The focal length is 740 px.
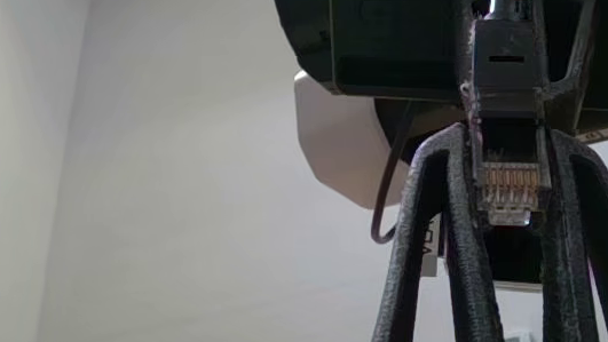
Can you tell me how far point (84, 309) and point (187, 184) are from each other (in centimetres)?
44.9

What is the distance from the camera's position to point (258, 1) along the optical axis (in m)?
2.53

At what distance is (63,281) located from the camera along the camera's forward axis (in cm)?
233.6

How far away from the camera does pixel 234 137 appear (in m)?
2.31

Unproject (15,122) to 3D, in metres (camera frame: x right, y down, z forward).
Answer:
(-0.848, -0.144, 2.424)

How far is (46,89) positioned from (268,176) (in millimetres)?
871

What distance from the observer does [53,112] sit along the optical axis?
259.3cm

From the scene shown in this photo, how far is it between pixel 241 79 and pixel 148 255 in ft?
1.99

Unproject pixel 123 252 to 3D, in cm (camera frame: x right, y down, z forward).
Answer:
(-51.2, 23.6, 228.6)

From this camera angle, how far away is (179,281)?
84.47 inches

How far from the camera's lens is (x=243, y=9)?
2557 millimetres

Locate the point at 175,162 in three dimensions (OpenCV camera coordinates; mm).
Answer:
(-376, -24, 2359)

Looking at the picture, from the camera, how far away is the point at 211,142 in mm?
2339

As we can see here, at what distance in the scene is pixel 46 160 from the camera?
98.51 inches

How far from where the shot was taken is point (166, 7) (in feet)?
8.95
